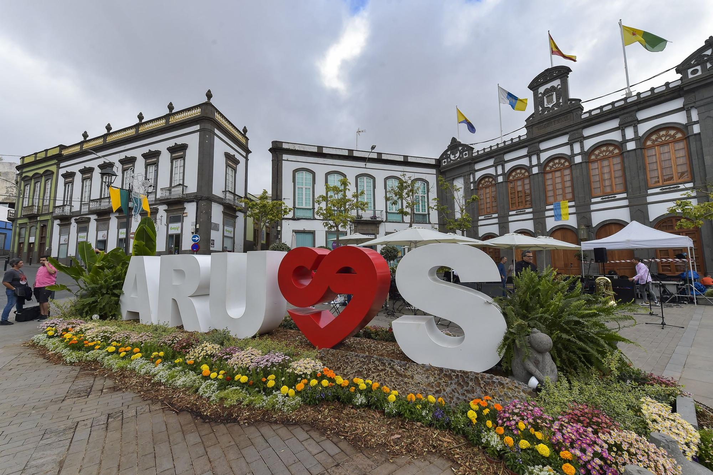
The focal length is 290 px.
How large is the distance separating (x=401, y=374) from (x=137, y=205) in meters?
17.0

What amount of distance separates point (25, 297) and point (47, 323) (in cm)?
293

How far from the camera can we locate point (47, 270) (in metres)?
7.56

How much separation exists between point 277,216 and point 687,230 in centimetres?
2113

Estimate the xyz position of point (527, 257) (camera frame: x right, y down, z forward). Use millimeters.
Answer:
(4629, 531, 7746)

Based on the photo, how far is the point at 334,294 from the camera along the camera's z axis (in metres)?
4.59

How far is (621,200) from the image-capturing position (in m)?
15.0

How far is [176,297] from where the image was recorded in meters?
5.73

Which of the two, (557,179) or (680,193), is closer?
(680,193)

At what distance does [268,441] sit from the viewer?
2480mm

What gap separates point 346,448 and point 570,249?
19082 mm

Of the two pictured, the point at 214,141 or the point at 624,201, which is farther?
the point at 214,141

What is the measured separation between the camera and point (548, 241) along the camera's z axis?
10266 millimetres

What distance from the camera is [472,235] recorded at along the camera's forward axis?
70.9 feet

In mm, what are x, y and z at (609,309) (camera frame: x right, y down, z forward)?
(2777, 795, 3141)

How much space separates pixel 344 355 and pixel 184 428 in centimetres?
179

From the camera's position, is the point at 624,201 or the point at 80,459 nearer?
the point at 80,459

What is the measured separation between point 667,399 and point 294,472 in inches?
135

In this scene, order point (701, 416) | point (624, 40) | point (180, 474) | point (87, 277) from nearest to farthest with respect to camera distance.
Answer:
point (180, 474) → point (701, 416) → point (87, 277) → point (624, 40)

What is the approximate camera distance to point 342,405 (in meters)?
3.00

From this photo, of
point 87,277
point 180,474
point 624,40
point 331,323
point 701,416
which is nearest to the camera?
point 180,474

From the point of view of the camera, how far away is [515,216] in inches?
756

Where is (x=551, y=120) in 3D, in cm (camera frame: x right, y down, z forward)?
(1207, -727, 1772)
